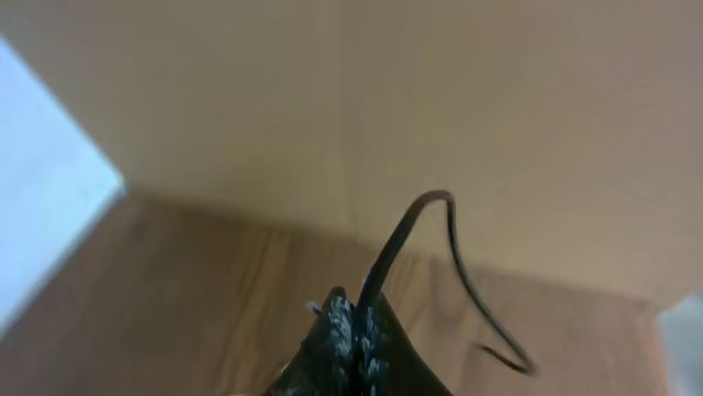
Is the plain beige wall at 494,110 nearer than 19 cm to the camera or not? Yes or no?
no
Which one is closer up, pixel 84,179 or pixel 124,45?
pixel 124,45
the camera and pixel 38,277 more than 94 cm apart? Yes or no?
no
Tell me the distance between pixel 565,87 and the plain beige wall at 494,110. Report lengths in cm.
5.1
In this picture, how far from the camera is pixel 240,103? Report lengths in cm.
36.7
